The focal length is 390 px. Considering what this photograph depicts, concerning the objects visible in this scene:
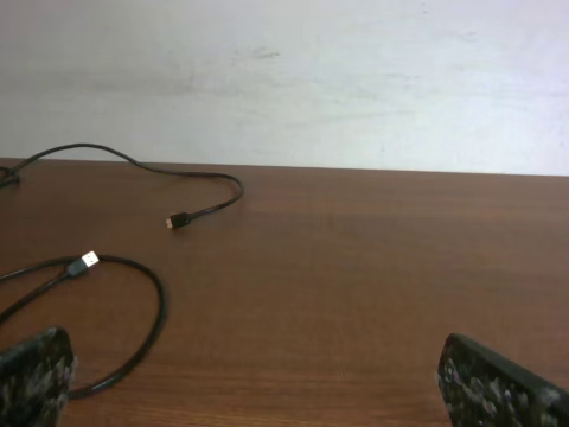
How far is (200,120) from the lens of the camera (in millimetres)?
590

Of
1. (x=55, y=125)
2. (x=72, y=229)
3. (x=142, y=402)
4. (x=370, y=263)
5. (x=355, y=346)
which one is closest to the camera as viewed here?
(x=142, y=402)

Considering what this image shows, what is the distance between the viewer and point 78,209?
48.2 cm

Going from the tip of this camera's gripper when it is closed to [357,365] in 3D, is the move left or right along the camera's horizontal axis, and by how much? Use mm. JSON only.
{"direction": "right", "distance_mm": 61}

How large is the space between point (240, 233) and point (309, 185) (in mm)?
157

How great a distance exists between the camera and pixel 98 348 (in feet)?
0.975

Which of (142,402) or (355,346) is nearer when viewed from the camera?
(142,402)

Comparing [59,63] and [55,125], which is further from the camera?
[55,125]

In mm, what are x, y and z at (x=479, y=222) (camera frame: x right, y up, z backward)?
(242, -11, -490)

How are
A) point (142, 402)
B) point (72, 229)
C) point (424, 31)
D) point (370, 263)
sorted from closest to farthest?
point (142, 402) < point (370, 263) < point (72, 229) < point (424, 31)

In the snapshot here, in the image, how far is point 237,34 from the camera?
1.736 feet

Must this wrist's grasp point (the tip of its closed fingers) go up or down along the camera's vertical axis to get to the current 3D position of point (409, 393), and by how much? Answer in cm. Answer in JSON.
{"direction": "down", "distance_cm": 9.4}

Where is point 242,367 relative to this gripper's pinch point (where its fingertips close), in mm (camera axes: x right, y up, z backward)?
(-26, -82, -194)

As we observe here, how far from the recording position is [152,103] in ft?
1.898

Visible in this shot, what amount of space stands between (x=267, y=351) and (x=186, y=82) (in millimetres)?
419

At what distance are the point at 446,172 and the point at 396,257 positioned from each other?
0.872 ft

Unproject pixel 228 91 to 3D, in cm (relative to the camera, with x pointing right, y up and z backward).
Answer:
(-8.4, 18.0, -56.7)

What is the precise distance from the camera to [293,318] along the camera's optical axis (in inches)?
13.20

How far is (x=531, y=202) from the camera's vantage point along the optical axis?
539 millimetres

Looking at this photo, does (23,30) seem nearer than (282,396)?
No

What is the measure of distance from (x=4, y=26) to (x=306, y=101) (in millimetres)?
449

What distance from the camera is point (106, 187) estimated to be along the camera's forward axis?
53.8cm

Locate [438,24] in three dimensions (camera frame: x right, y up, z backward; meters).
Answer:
(0.203, 0.251, -0.518)

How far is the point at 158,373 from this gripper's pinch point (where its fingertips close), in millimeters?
223

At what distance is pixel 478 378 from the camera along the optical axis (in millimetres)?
83

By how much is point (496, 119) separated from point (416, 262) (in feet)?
1.004

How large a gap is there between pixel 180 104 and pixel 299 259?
32.3 cm
